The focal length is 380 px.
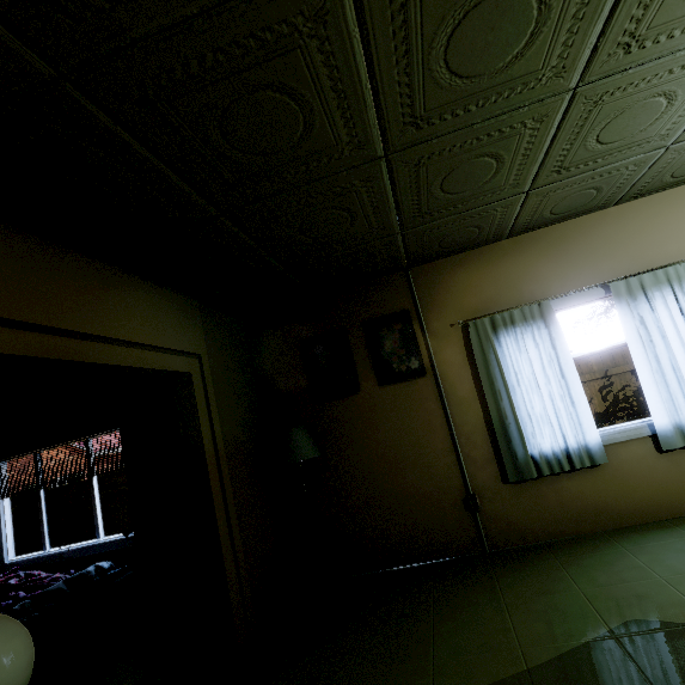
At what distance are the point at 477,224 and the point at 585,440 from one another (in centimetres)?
214

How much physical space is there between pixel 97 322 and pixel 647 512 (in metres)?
4.45

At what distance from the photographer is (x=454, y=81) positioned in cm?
173

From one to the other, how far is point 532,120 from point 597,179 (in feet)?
4.24

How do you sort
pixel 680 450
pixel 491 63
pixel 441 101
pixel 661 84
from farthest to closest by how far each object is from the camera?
1. pixel 680 450
2. pixel 661 84
3. pixel 441 101
4. pixel 491 63

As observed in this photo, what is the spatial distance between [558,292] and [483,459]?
1.75 metres

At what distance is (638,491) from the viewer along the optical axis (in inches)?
126

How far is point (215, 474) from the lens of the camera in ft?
9.81

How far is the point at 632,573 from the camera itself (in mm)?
2489

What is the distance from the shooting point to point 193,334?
324 cm

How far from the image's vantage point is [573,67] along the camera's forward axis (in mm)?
1793

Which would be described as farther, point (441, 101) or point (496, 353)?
point (496, 353)

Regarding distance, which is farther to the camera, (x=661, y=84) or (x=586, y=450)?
(x=586, y=450)

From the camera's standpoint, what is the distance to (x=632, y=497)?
3.20 meters

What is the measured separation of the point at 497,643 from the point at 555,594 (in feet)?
2.03

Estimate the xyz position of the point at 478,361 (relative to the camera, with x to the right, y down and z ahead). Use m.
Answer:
(1.31, 0.19, 3.61)

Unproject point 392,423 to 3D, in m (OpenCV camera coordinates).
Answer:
(0.51, 0.82, 3.77)

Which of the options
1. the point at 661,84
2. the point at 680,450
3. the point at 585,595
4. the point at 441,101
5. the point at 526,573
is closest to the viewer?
the point at 441,101

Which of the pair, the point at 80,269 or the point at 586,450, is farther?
the point at 586,450

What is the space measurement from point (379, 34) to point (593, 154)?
197 centimetres

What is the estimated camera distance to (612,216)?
3564 millimetres

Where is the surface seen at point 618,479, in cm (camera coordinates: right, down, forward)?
(244, 122, 325)

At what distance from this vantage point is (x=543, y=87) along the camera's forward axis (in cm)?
188
